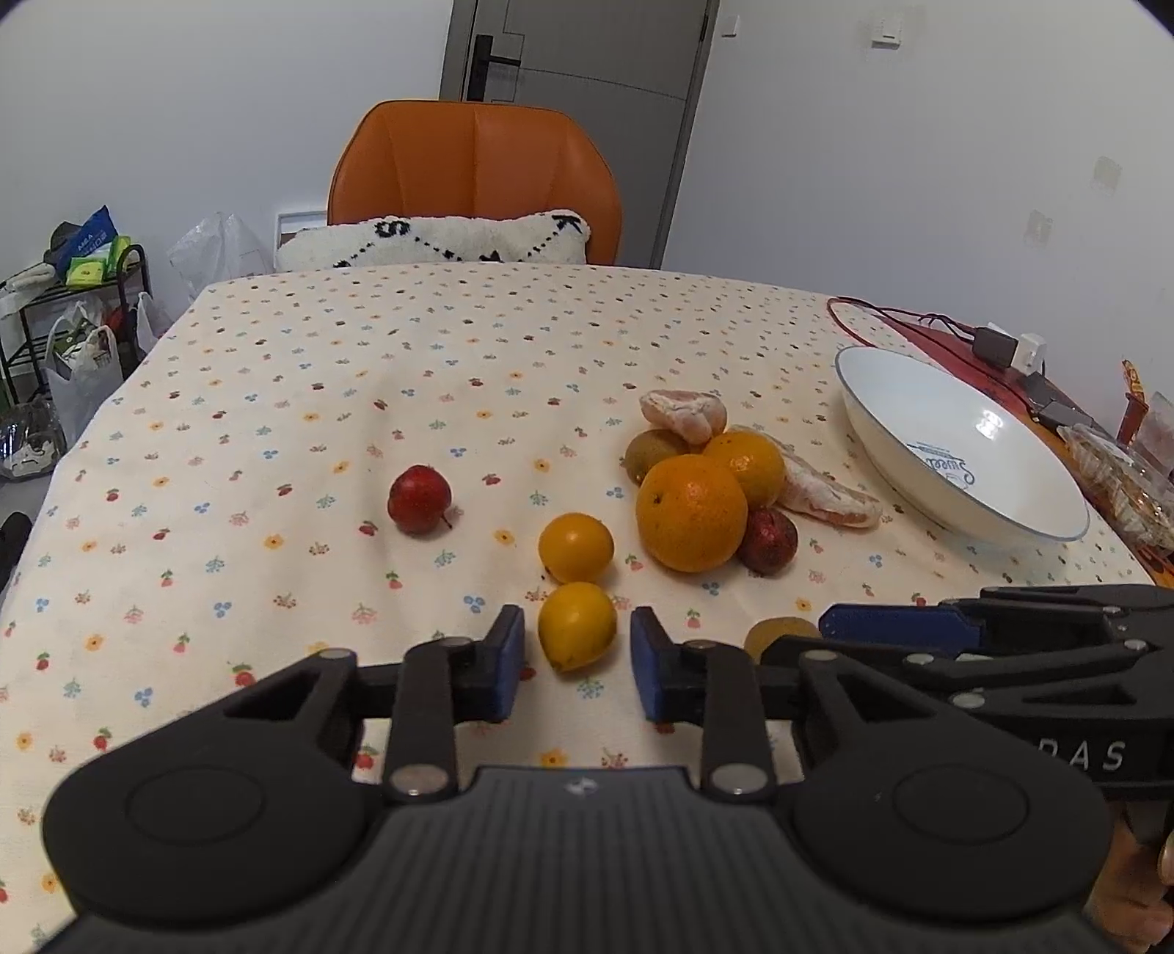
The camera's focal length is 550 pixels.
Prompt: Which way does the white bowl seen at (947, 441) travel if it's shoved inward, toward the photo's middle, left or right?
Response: left

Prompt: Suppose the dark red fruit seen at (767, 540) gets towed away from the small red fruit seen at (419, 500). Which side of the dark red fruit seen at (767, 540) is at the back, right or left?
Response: left

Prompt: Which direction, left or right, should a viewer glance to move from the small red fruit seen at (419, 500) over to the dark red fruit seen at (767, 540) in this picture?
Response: right

